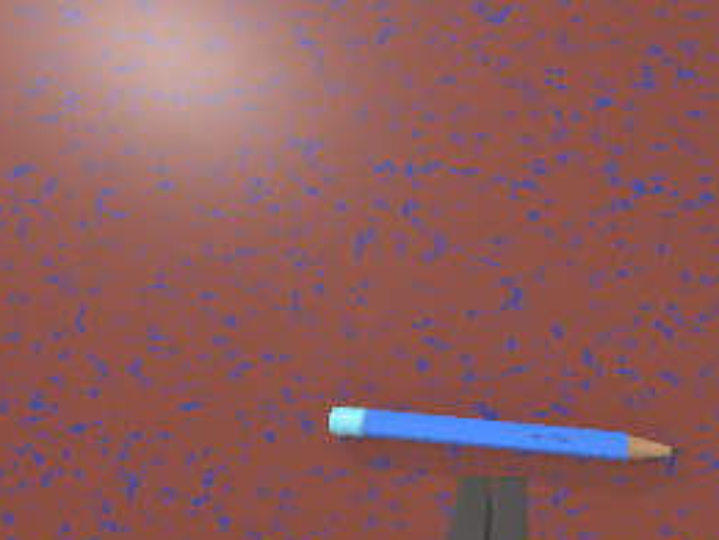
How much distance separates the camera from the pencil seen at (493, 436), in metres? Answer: Close to 0.23 metres.
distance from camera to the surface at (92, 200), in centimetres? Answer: Around 29 centimetres.
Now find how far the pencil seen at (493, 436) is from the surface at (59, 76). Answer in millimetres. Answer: ~213 millimetres
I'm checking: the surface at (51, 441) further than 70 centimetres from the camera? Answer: No
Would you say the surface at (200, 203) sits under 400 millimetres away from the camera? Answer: Yes
